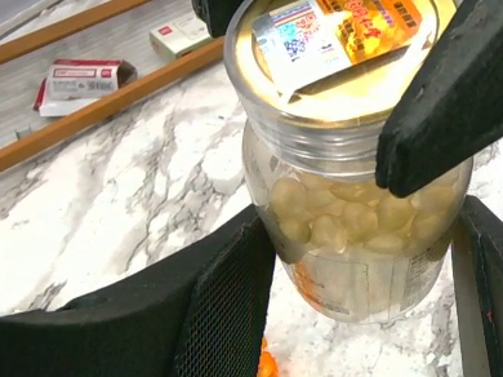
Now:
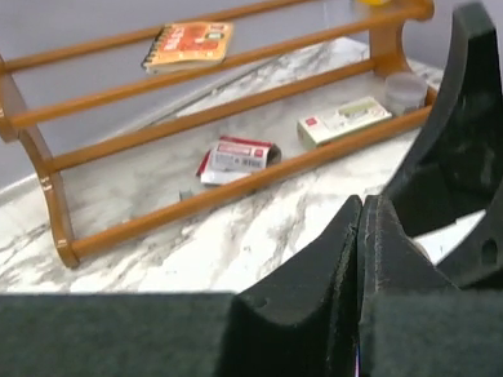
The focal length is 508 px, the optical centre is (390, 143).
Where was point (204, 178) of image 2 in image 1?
[44, 111]
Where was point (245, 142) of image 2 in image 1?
[88, 63]
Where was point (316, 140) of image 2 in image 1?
[174, 50]
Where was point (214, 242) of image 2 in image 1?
[70, 180]
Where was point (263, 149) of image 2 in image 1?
[111, 67]
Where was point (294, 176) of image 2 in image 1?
[156, 94]
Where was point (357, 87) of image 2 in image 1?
out of view
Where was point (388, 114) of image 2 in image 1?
hidden
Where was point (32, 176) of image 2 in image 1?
out of view
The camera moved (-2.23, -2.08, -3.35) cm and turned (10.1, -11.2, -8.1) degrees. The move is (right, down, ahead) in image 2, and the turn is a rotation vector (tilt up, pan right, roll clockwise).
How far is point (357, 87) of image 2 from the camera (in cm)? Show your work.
Match in image 1: out of view, so can't triangulate
Depth by eye ≈ 78.5 cm
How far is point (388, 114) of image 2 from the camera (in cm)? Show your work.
Match in image 1: hidden, so can't triangulate
Depth by eye ≈ 67.3 cm
